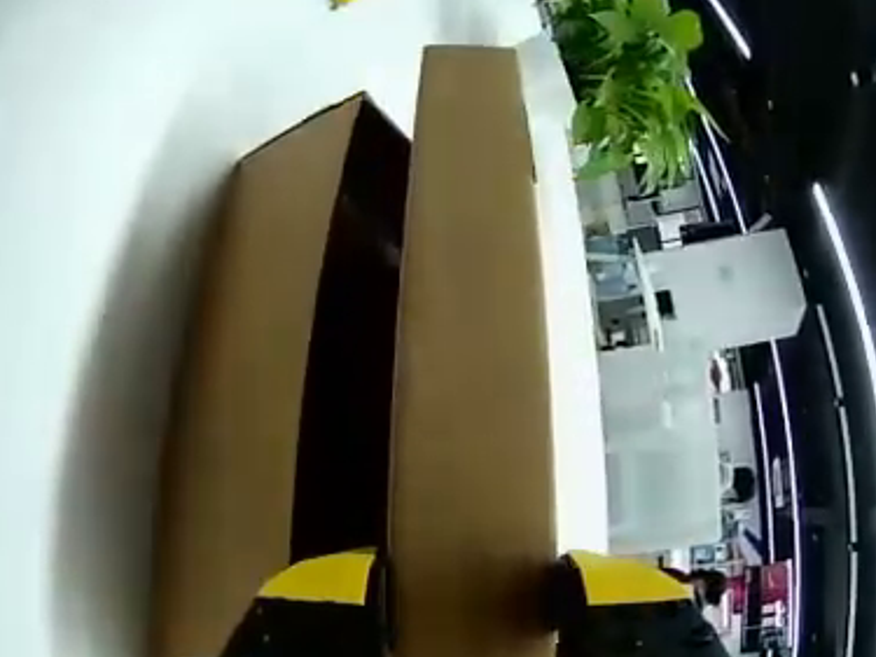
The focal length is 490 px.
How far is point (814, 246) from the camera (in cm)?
415.4
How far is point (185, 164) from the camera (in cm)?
21.4
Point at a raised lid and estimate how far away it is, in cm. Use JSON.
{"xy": [473, 443], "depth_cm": 12.0}
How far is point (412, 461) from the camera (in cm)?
11.7
